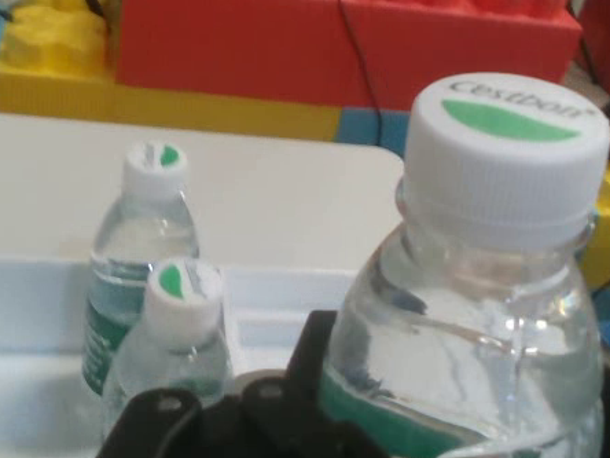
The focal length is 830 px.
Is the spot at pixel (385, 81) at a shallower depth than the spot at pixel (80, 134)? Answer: no
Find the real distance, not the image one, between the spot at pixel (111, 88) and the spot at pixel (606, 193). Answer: 79.0 centimeters
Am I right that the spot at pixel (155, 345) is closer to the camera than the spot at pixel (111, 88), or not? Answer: yes
